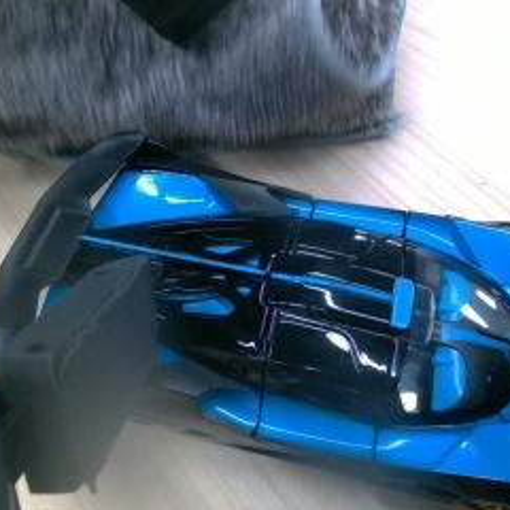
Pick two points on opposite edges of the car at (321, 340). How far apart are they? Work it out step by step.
Actual span ≈ 6.0 cm
Edges: (295, 456), (353, 205)
Apparent span = √((353 − 295)² + (456 − 205)²) = 258 px
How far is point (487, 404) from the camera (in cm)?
9.3
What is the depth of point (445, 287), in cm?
10.5
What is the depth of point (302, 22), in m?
0.124
